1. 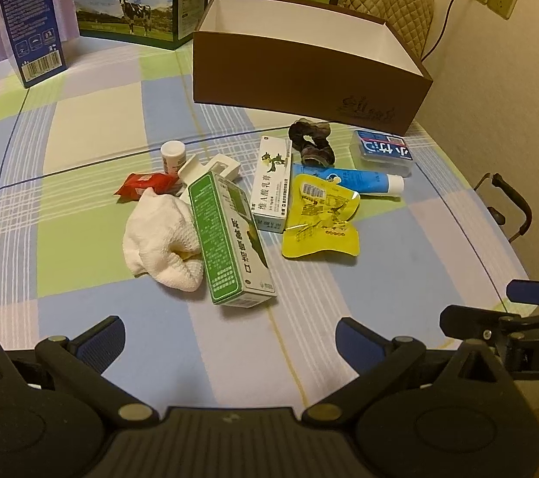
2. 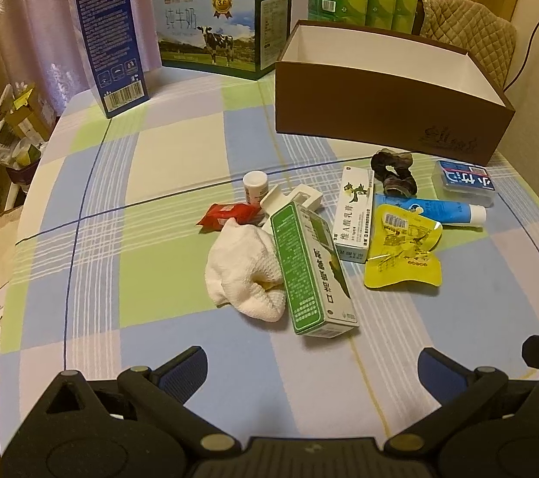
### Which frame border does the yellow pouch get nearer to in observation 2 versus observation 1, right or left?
right

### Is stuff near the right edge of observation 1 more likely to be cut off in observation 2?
yes

